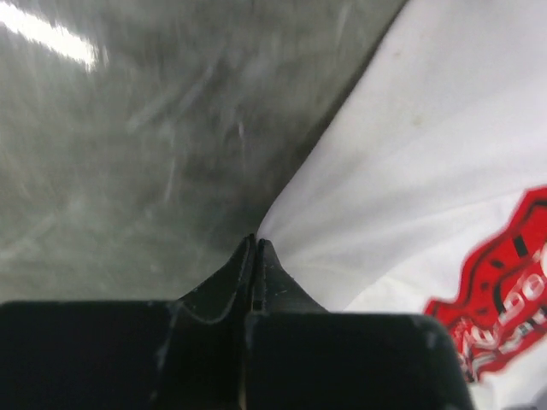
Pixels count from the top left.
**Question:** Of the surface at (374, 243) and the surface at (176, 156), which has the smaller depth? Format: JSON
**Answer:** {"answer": "surface at (176, 156)"}

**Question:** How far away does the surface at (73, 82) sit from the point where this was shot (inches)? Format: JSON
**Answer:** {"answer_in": 4.0}

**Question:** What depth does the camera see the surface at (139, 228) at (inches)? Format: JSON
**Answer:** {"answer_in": 5.6}

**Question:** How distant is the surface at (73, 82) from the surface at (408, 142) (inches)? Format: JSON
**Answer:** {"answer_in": 5.1}

